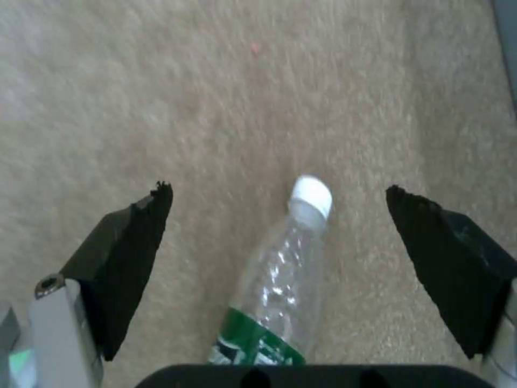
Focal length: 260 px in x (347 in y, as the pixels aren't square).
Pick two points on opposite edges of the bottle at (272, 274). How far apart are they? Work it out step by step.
Actual span ≈ 5.8 cm
Edge pixels: (247, 264), (320, 293)
Span in pixels = √((320 - 247)² + (293 - 264)²) = 79 px
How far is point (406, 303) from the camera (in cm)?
24.3
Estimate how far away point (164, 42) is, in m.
0.253
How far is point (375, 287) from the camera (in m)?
0.241
